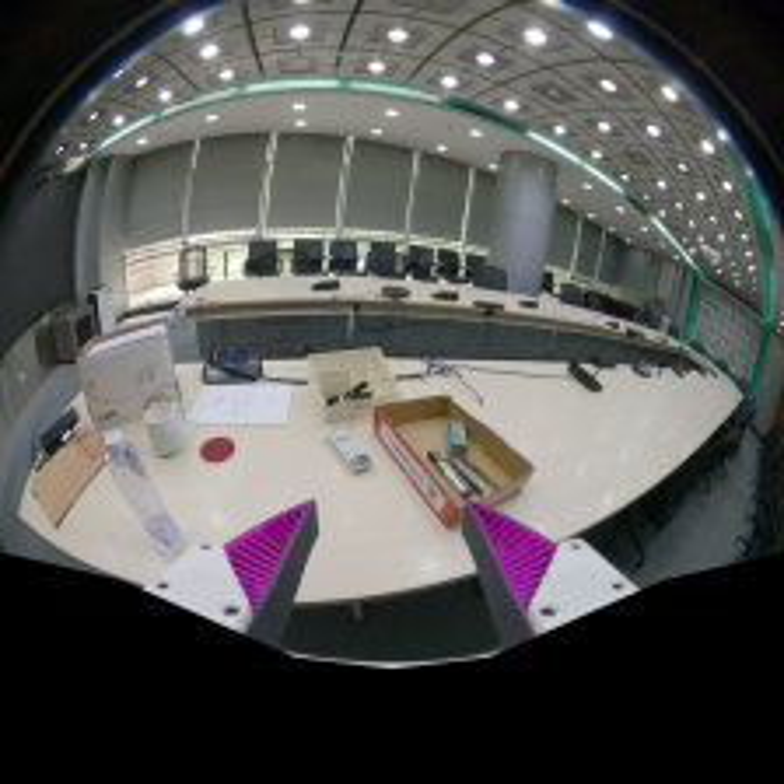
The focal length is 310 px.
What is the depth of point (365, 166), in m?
4.34
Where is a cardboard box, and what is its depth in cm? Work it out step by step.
Pixel: (330, 372)
Edges: (313, 389), (389, 374)
Apparent size = √((389 - 313)² + (389 - 374)²) = 77 px
Actual size ≈ 21.9 cm
Depth = focal length · actual size / apparent size = 310 · 21.9 / 77 = 88.2 cm
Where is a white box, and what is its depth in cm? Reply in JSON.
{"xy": [145, 362], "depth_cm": 59.2}
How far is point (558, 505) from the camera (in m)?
0.59
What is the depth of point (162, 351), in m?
0.62
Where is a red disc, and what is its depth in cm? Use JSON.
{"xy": [215, 449], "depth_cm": 61.8}
